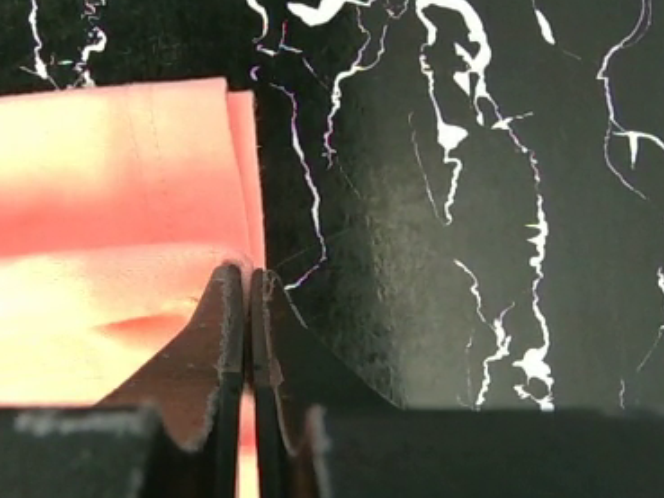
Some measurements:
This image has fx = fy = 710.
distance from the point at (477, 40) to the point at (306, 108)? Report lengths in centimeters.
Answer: They're about 5.1 cm apart.
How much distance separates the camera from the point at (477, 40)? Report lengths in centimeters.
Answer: Approximately 19.6 cm.
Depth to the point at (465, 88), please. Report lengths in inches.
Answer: Roughly 7.8 in from the viewpoint.
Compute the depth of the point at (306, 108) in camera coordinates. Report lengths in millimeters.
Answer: It's roughly 193 mm from the lens.
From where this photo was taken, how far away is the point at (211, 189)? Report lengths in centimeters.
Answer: Depth: 17.7 cm.
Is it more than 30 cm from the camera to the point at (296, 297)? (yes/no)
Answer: No.
